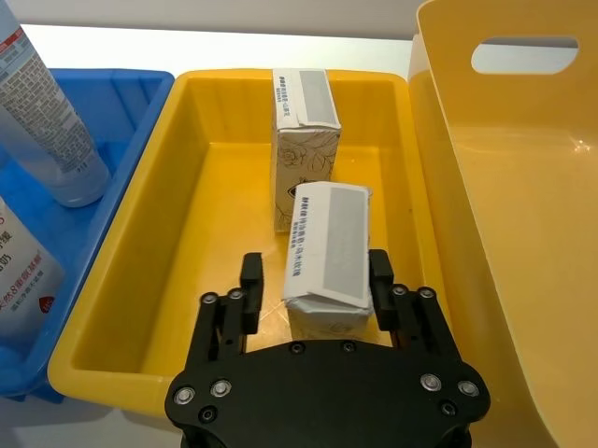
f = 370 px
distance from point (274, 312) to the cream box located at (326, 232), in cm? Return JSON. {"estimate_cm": 11.9}
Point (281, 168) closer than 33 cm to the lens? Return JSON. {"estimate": true}
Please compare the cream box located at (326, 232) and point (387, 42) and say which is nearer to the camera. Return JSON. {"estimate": "cream box located at (326, 232)"}
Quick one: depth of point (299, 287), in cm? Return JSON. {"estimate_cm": 13.8}
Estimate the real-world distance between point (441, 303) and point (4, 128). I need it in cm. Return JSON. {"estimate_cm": 27.5}
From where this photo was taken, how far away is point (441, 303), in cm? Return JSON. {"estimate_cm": 18.0}
